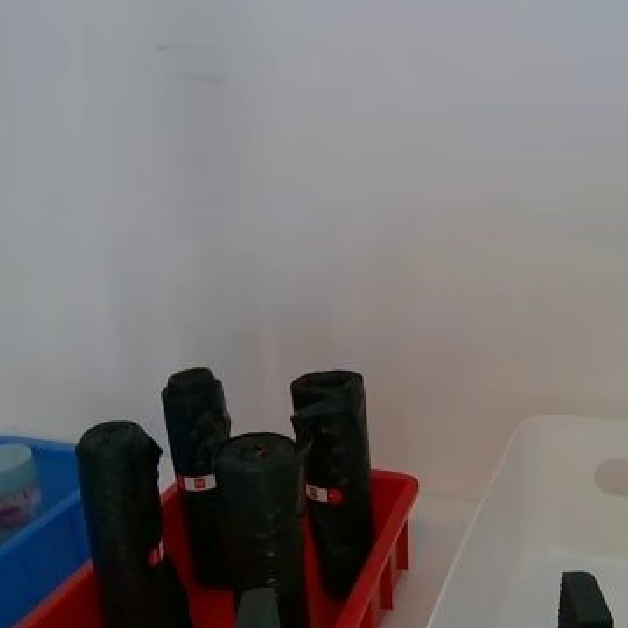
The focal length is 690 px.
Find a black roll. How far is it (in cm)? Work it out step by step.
Position in the image: (144, 600)
Endpoints: (91, 556), (162, 544)
Span in the image = √((162 - 91)² + (556 - 544)²) = 72 px
Physical span ≈ 3.7 cm
Depth = focal length × physical span / span in the image = 690 × 3.7 / 72 = 35.5 cm
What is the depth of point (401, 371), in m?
0.588
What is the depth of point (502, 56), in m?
0.475
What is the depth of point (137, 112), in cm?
56.9
